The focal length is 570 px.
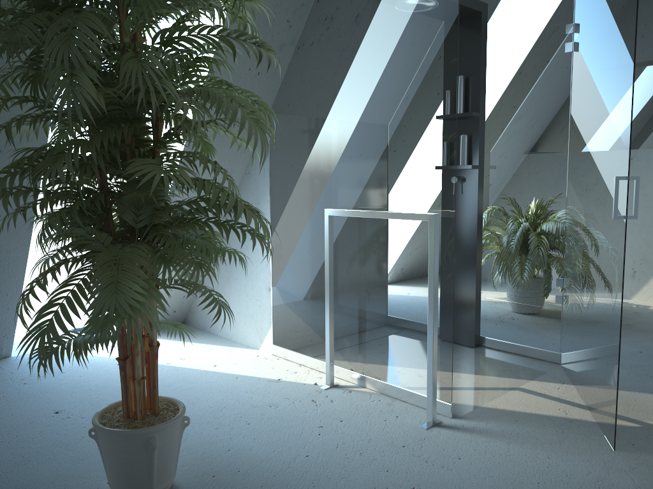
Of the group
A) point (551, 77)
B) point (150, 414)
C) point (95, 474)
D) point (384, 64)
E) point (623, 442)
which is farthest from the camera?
point (551, 77)

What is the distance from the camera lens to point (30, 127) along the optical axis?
181 centimetres

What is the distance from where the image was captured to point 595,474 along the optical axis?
1.90 m

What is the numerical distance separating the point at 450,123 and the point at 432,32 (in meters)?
0.38

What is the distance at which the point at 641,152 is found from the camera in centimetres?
451

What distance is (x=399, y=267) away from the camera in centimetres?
251

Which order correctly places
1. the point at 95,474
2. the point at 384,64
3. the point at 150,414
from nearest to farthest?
the point at 150,414 → the point at 95,474 → the point at 384,64

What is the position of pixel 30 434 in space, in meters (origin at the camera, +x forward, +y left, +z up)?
(2.24, 1.17, -0.75)

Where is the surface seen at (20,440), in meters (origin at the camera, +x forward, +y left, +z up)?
(2.19, 1.18, -0.76)

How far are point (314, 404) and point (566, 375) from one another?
1318 millimetres

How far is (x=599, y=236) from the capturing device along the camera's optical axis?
91.1 inches

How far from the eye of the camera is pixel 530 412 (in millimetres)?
2412

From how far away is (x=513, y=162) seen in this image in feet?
10.3

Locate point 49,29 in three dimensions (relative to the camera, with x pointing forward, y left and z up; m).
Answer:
(1.36, 0.67, 0.52)

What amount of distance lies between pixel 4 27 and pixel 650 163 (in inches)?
179

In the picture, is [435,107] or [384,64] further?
[384,64]

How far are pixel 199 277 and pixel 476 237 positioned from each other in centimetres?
179

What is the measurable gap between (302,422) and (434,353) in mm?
615

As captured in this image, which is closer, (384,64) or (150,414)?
(150,414)

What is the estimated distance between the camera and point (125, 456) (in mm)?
1700

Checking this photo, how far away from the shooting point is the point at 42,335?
145 centimetres

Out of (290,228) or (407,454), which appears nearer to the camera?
(407,454)

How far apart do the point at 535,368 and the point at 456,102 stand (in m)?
1.54
